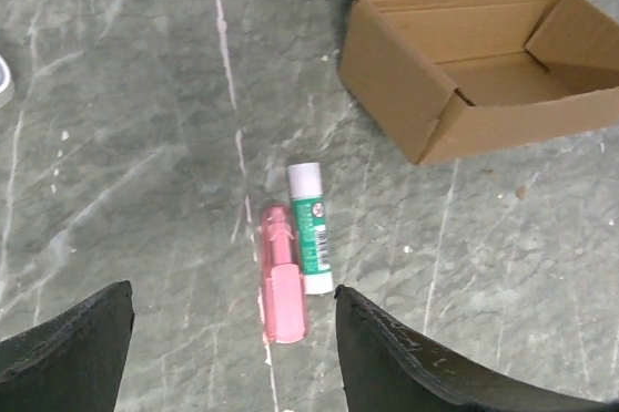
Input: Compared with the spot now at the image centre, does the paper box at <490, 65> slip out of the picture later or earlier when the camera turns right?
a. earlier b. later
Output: b
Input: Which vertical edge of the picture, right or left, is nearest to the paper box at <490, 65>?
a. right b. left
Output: a
